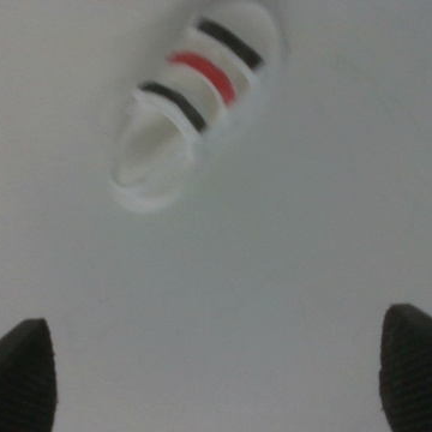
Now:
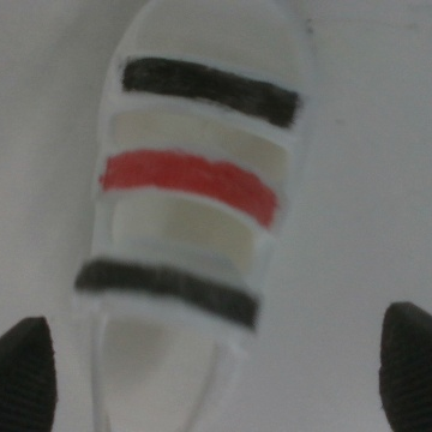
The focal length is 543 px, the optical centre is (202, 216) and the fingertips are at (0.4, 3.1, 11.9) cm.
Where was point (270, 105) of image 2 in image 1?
[249, 56]
